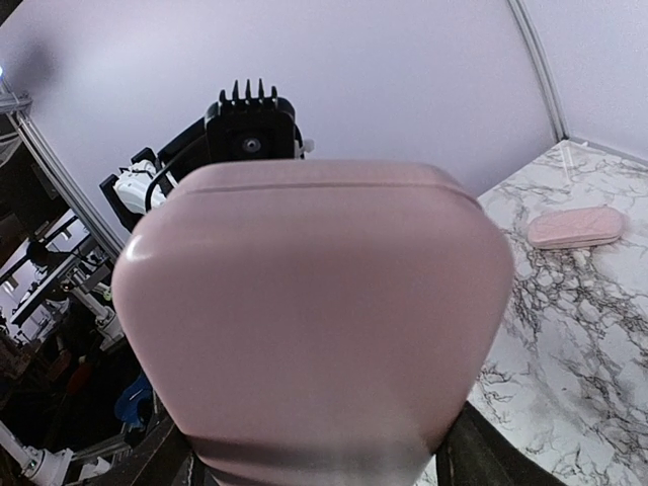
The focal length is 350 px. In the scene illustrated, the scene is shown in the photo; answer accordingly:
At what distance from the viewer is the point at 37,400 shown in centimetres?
213.9

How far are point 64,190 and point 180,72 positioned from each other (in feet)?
1.163

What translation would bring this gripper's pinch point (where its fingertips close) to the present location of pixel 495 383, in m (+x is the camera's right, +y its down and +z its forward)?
(0.217, 0.121, 0.268)

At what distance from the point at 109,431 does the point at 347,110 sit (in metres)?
2.358

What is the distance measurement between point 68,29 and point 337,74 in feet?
1.837

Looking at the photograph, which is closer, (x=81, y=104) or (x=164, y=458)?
(x=164, y=458)

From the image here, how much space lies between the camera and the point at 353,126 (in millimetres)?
658

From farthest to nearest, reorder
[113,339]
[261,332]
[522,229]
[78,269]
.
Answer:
[113,339], [78,269], [522,229], [261,332]

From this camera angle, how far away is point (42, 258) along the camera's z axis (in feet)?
9.253

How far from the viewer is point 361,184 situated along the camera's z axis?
6.3 centimetres

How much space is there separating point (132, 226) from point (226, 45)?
0.369 meters

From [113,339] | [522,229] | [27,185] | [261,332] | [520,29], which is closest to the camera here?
[261,332]

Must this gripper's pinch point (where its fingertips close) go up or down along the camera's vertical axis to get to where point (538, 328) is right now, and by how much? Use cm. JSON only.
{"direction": "down", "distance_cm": 6.2}

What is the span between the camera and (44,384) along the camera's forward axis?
7.497ft

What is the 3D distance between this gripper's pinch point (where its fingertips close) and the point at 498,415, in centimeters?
34.4

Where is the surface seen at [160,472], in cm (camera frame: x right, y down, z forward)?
(-3.5, 5.2, 6.1)

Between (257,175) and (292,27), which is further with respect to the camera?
(292,27)

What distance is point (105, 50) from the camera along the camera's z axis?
1.717 ft

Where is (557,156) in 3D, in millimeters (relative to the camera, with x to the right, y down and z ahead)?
(531, -184, 627)

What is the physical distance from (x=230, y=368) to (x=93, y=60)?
0.728 metres

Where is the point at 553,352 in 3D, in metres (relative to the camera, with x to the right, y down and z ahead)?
(0.288, 0.136, 0.341)

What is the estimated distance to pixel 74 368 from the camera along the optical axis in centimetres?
251.4

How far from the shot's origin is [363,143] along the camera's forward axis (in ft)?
2.209

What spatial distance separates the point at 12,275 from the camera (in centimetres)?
276.2

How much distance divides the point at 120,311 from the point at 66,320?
368.5 centimetres

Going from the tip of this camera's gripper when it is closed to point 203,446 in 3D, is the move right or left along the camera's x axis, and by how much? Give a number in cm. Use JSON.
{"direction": "left", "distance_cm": 3.0}
